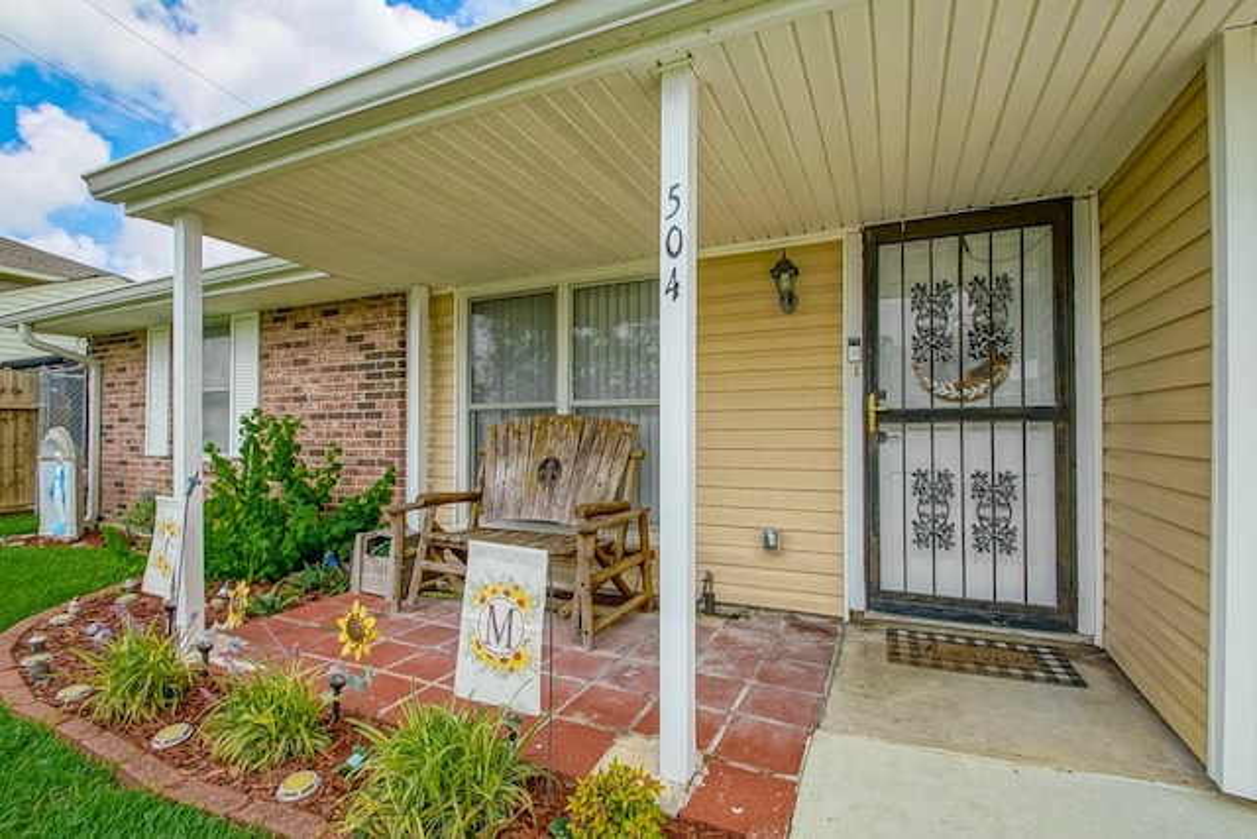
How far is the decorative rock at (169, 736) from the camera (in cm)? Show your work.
Edges: (150, 742), (193, 729)
Real size ~ 14.8 cm
Apparent size = sqrt((193 - 150)**2 + (742 - 729)**2) = 45 px
Focal length ~ 590 px
Distance = focal length * real size / apparent size = 590 * 14.8 / 45 = 194.0 cm
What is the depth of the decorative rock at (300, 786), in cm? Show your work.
Edges: (275, 798), (318, 774)
Real size ~ 13.8 cm
Apparent size = sqrt((318 - 275)**2 + (798 - 774)**2) = 49 px
Distance = focal length * real size / apparent size = 590 * 13.8 / 49 = 166.2 cm
